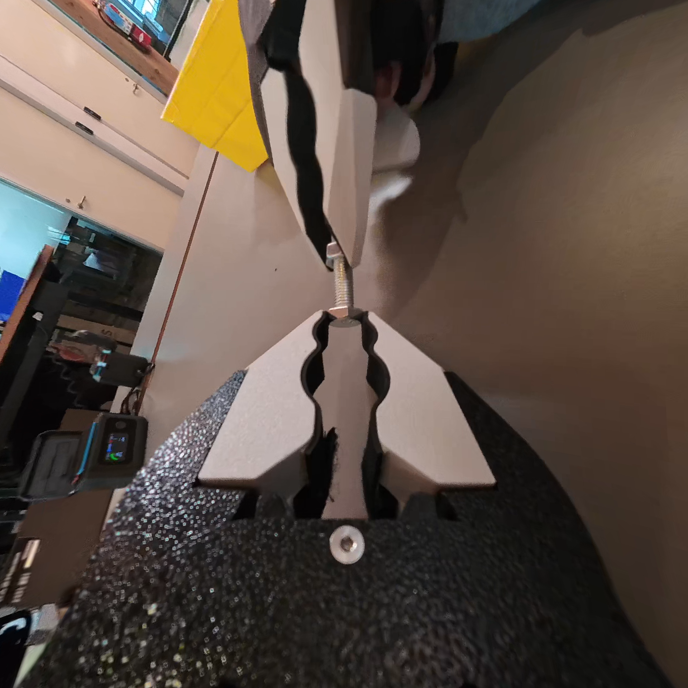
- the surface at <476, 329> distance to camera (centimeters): 12.3
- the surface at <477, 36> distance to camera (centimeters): 14.7
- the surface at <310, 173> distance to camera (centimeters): 14.7
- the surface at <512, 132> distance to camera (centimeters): 14.0
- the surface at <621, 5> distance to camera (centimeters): 12.2
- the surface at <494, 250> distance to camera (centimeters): 12.8
